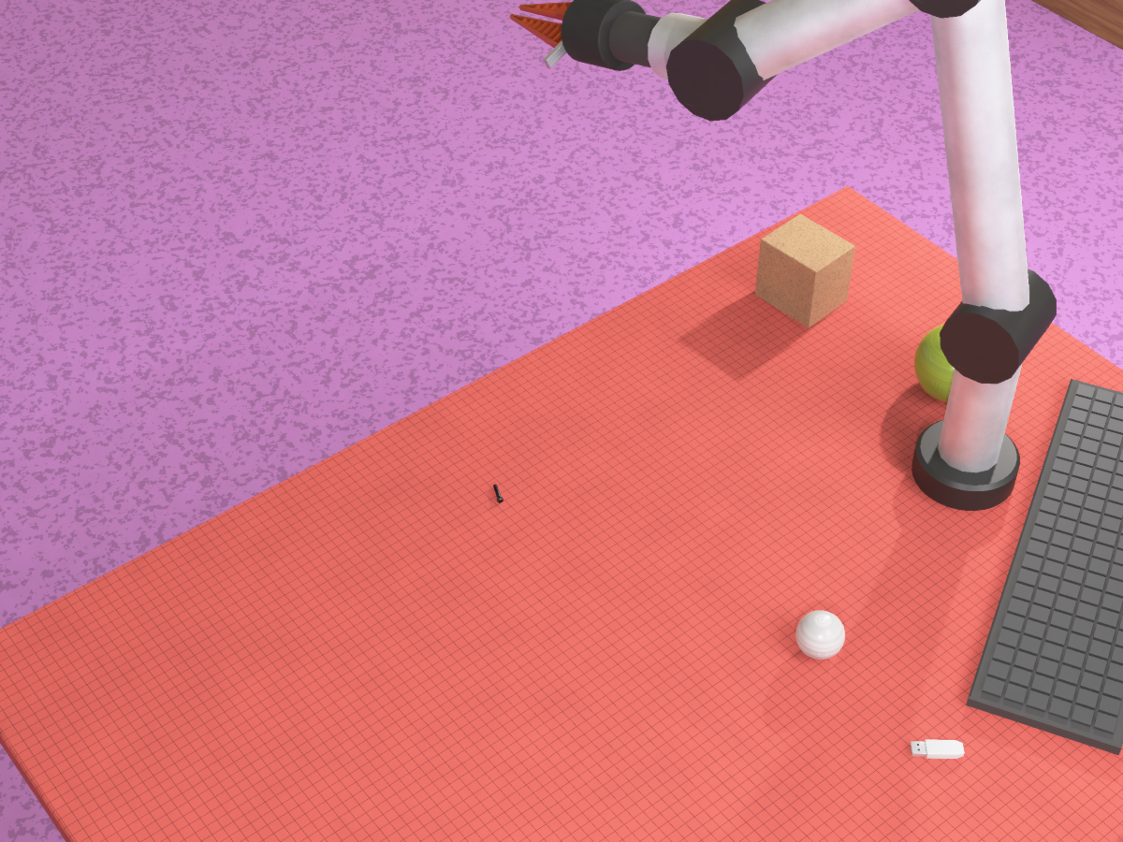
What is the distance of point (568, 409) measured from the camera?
5.754 ft

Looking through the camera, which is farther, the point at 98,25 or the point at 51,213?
the point at 98,25

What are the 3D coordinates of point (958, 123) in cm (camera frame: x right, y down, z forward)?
(32.3, -24.1, 141.3)

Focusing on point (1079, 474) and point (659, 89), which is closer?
point (1079, 474)

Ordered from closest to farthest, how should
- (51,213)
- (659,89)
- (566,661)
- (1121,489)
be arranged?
(566,661) < (1121,489) < (51,213) < (659,89)

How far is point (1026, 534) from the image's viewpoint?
1.615 meters

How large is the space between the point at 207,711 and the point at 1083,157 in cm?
216.6

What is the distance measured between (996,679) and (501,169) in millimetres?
1794

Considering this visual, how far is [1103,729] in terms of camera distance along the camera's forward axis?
1456 mm

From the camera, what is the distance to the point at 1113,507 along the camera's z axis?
1.635 metres

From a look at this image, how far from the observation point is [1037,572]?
5.189ft

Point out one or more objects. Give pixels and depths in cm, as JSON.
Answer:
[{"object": "plug", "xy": [938, 748], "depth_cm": 145.3}, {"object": "ball", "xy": [820, 634], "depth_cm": 150.0}]

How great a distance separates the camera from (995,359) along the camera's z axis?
1.523 meters

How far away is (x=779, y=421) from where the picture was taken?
1.742 m

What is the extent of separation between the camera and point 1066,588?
1.564 metres

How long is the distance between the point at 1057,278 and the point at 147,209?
5.067 feet

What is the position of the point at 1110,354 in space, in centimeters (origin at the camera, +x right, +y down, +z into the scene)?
(86.5, -10.5, 274.2)

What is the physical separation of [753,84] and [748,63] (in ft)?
0.066
